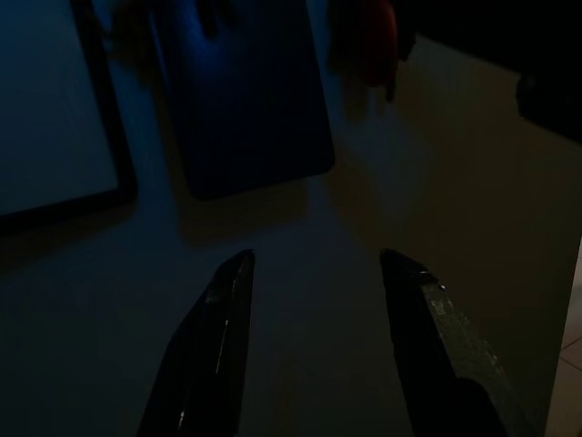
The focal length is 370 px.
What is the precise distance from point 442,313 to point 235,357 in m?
0.045

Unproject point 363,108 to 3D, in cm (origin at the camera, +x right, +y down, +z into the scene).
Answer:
(4.2, -6.6, 22.0)

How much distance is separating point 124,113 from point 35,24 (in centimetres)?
4.1

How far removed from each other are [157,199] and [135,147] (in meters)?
0.026

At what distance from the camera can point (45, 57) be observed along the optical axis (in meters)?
0.134

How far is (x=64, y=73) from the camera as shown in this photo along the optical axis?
13.9 centimetres

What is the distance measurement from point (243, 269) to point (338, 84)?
151 millimetres

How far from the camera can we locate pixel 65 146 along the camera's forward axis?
5.62 inches

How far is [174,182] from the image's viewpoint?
6.88 inches

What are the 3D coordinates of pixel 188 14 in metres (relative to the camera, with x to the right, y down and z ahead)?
(-0.043, -0.084, 0.148)

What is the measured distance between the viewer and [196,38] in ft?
0.498

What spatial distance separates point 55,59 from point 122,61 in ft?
0.083

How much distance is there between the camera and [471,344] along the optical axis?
0.228ft

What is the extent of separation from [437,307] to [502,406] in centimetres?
2.2

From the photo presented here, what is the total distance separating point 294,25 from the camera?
17.2cm

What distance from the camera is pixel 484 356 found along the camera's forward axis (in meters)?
0.068

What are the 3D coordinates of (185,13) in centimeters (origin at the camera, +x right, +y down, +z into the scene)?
(-4.4, -8.4, 14.8)

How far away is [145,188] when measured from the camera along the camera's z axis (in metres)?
0.168
